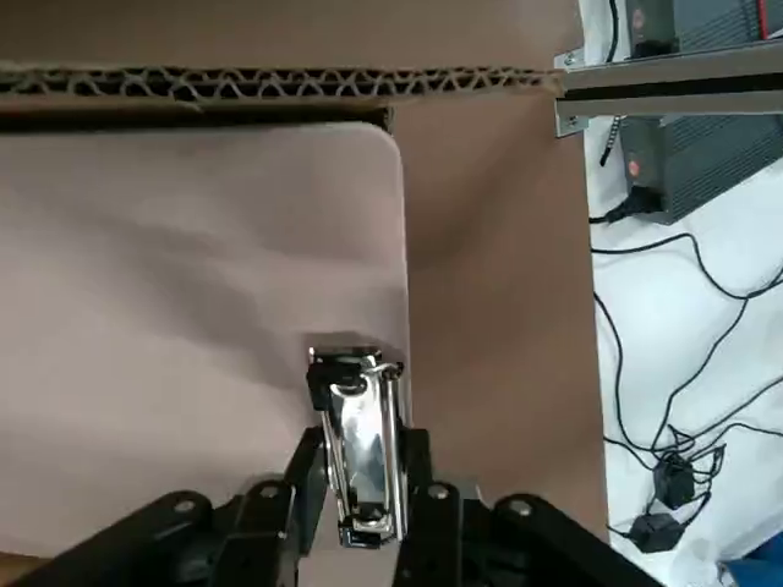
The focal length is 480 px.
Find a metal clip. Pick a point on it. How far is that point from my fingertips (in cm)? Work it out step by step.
Where the fingertips would meet: pixel (368, 454), depth ≈ 15.6 cm
Metal clip: pixel (355, 388), depth ≈ 14.7 cm
Ahead = object depth - fingertip depth = 14.7 - 15.6 = -0.9 cm
Right of the fingertips ≈ -0.4 cm
Down from the fingertips ≈ -2.3 cm
Total distance = √(ahead² + right² + down²) = √((-0.9)² + (-0.4)² + (-2.3)²) = 2.5 cm
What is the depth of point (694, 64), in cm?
33.1
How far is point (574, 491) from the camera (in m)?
0.70
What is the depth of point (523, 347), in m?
0.56
